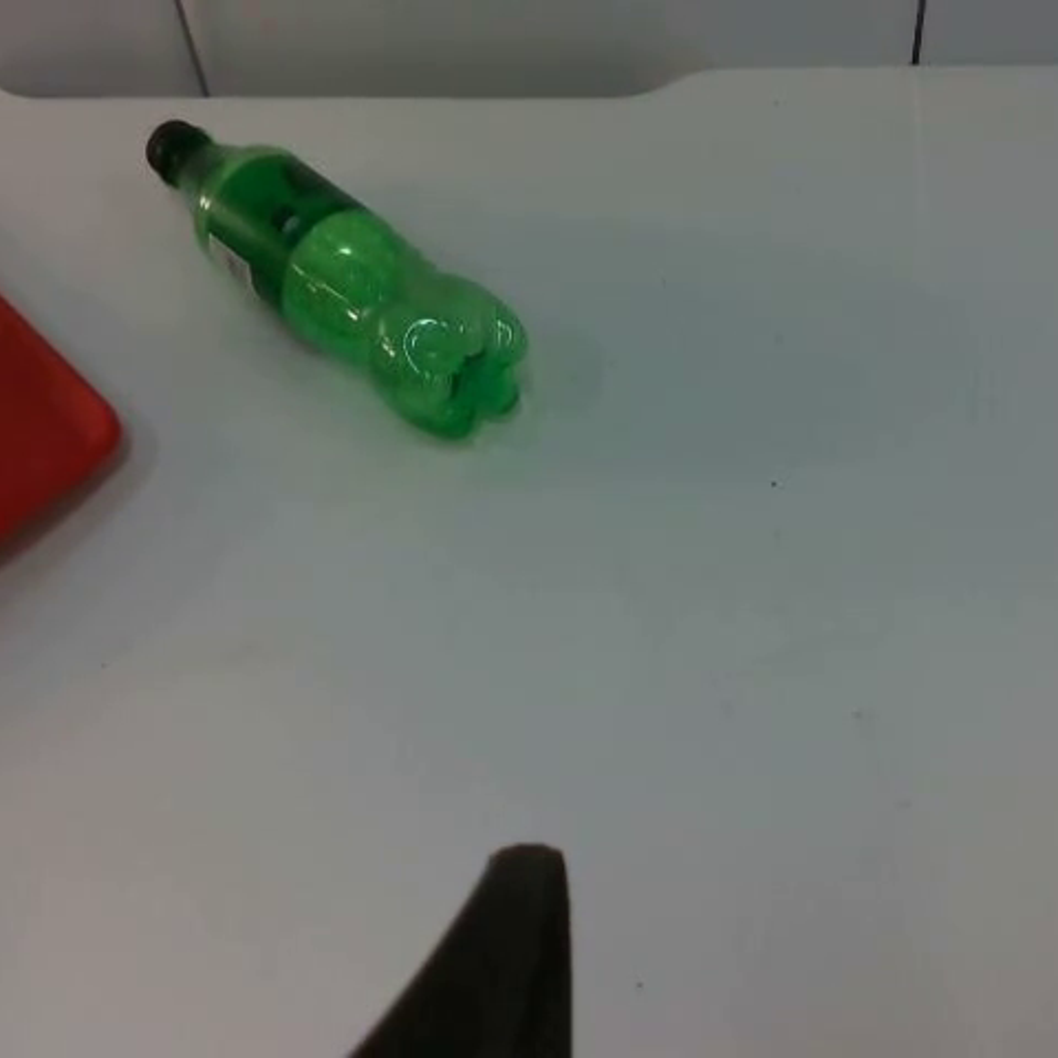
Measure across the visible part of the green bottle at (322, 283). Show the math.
True size: about 5.8 cm
Edges: (291, 327), (372, 214)
Size in the image = sqrt((372 - 291)^2 + (327 - 214)^2) = 139 px
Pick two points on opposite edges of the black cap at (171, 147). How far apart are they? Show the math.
True size: about 2.7 cm
Edges: (154, 169), (191, 125)
Size in the image = sqrt((191 - 154)^2 + (169 - 125)^2) = 57 px
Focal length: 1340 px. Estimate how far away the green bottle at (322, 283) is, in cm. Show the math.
Distance = focal length * true size / size in the image = 1340 * 5.8 / 139 = 55.9 cm
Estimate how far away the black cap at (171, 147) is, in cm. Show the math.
Distance = focal length * true size / size in the image = 1340 * 2.7 / 57 = 63.5 cm
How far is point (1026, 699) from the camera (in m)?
0.461
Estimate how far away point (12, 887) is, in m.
0.435
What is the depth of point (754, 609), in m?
0.492
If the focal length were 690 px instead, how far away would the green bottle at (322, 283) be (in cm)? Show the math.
Distance = focal length * true size / size in the image = 690 * 5.8 / 139 = 28.8 cm
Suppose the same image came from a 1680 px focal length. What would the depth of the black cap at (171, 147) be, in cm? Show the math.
Distance = focal length * true size / size in the image = 1680 * 2.7 / 57 = 79.6 cm
